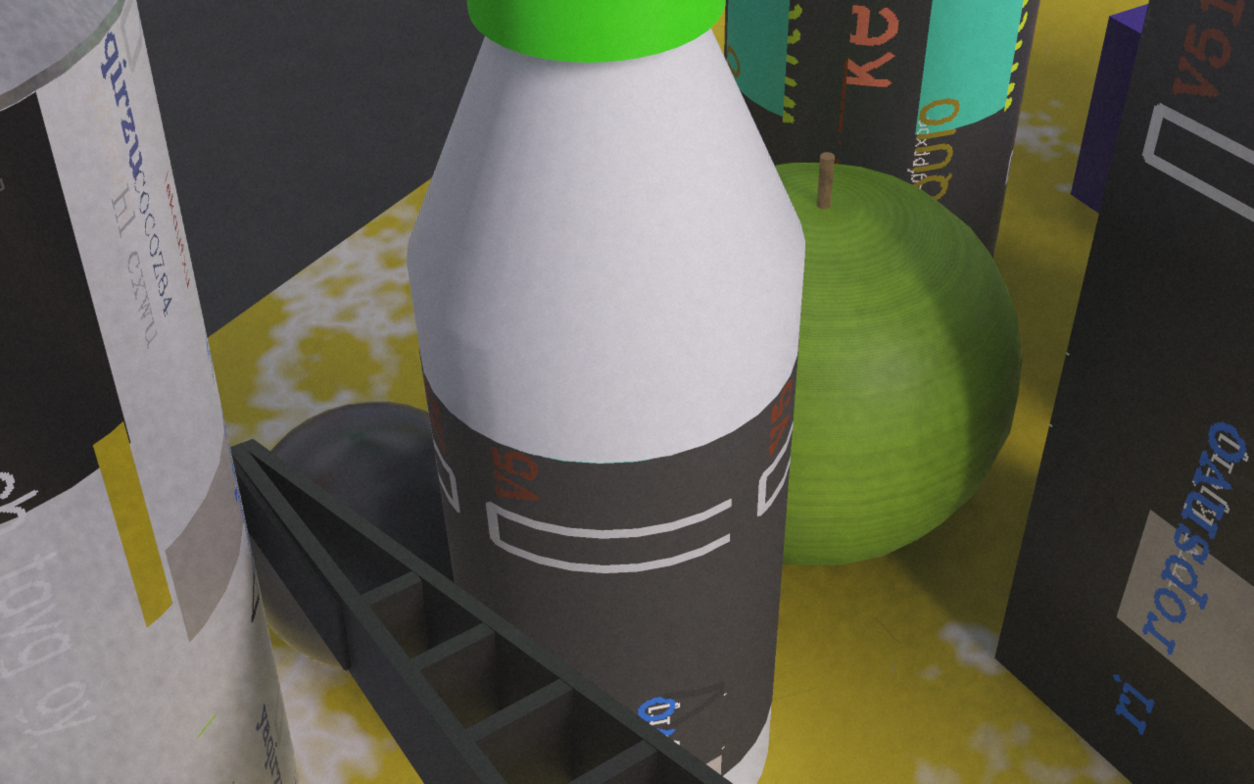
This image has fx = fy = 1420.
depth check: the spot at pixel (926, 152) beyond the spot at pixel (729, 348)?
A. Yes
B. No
A.
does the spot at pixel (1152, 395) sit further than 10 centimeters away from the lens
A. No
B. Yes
B.
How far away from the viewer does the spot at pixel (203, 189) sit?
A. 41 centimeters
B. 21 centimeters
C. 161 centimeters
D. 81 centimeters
C.
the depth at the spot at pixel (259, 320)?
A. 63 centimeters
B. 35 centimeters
B.
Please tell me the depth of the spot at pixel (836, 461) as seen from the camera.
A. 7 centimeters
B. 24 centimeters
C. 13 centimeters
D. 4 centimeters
B.
